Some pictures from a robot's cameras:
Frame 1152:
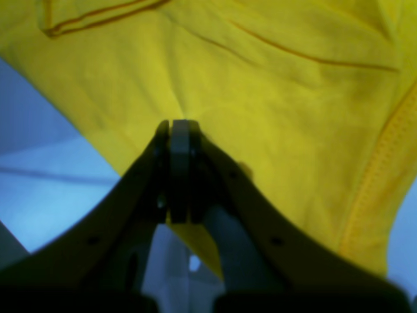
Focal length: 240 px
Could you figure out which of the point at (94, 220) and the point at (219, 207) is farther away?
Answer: point at (219, 207)
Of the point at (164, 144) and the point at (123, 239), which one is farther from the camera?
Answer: point at (164, 144)
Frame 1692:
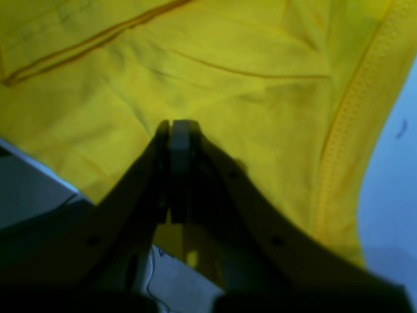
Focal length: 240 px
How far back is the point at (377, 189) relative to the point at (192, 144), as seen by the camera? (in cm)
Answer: 2.9
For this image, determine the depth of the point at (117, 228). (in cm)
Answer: 5.8
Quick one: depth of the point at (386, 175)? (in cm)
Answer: 12.5
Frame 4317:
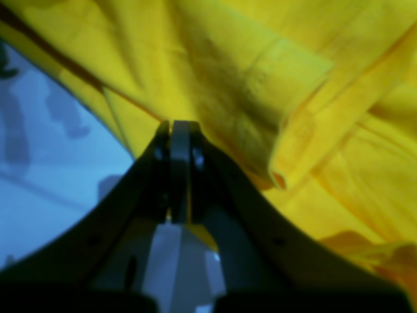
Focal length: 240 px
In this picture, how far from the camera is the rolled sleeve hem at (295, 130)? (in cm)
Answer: 14.5
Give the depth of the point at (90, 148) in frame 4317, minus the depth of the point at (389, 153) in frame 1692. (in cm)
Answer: 2.2
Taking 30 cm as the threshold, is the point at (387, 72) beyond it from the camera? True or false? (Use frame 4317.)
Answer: false
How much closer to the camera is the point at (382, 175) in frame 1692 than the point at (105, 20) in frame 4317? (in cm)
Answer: 2.2
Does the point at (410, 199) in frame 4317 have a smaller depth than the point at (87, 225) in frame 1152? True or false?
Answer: false
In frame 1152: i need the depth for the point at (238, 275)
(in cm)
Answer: 7.2
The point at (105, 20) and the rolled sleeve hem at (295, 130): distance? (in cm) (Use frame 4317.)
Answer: 13.8
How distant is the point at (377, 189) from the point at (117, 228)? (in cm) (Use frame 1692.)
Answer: 12.6
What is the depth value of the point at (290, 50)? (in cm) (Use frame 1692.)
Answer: 13.2
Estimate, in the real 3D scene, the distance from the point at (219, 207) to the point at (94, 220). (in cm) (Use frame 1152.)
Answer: 4.0
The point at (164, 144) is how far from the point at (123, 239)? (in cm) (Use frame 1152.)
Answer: 4.7
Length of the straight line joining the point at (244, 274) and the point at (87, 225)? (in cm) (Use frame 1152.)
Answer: 4.5
